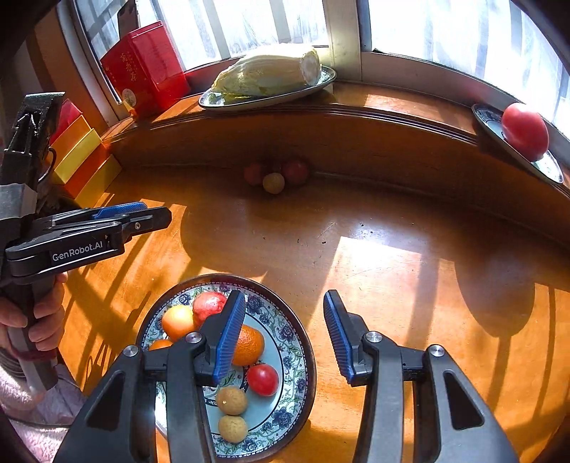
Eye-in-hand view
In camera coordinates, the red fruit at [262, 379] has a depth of 136 millimetres.
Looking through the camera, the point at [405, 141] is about 186 millimetres away.
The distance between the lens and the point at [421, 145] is 181 millimetres.
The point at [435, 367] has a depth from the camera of 56 millimetres.
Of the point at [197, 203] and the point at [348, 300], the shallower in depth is the point at [348, 300].
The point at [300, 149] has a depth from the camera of 251 millimetres.
